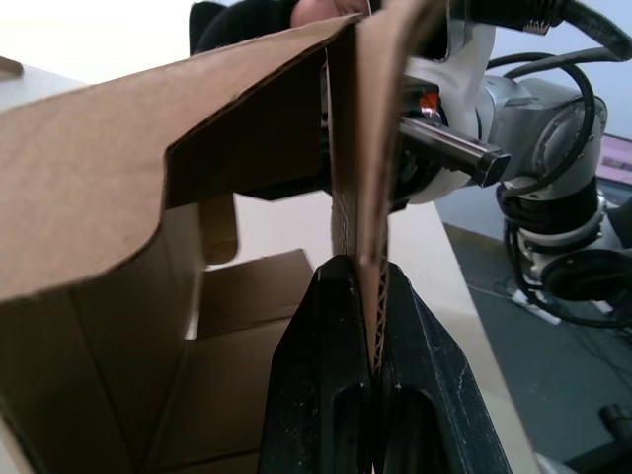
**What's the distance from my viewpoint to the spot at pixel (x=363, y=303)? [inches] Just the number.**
2.8

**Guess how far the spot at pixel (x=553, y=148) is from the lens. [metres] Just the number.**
0.246

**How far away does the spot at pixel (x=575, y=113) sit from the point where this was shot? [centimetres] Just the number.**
23.7

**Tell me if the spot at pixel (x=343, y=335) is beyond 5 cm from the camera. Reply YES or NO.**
YES.

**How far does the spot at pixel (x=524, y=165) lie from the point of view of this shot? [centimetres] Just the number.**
25.8

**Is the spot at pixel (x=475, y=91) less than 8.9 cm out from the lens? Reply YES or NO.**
NO.

